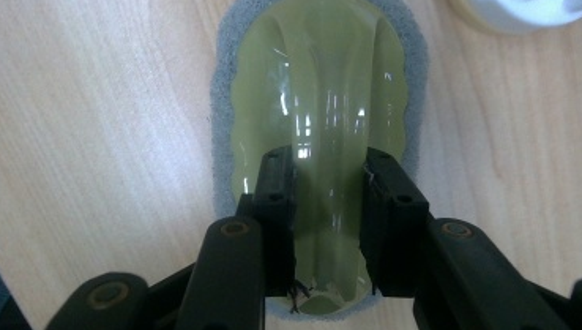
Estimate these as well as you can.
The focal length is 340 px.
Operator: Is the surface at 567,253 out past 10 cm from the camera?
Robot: yes
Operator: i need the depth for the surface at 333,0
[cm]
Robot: 9.1 cm
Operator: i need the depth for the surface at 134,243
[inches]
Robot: 6.7 in
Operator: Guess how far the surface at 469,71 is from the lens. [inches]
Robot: 6.4 in
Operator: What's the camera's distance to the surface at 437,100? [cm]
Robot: 16.5 cm
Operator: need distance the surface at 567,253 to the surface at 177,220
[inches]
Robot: 8.5 in
